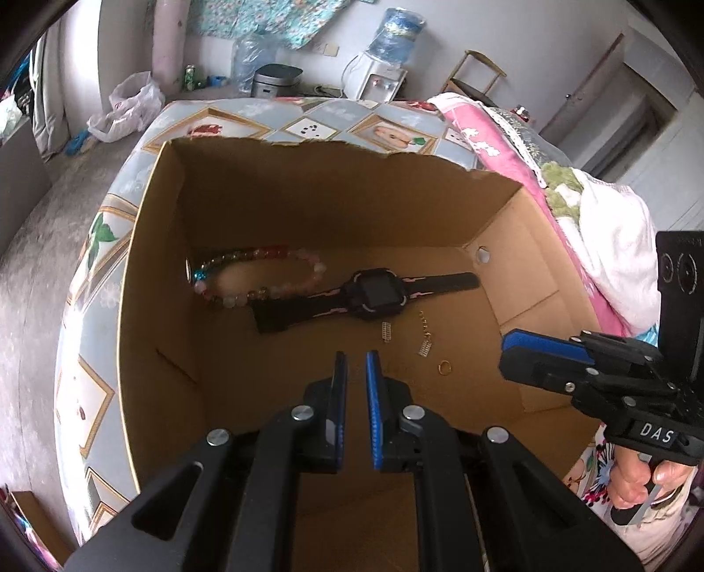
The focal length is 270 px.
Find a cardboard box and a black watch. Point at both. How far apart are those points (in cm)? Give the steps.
Cardboard box: pixel (196, 366), depth ≈ 15.3 cm
Black watch: pixel (375, 292), depth ≈ 21.8 cm
Offset in the image plane ≈ 13.0 cm
Depth offset = 21.8 - 15.3 = 6.5 cm
Straight-line distance = sqrt(offset in the image plane^2 + depth offset^2) = sqrt(13.0^2 + 6.5^2) = 14.5 cm
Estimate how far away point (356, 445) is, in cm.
17.2
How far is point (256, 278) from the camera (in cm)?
20.2
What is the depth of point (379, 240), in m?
0.246
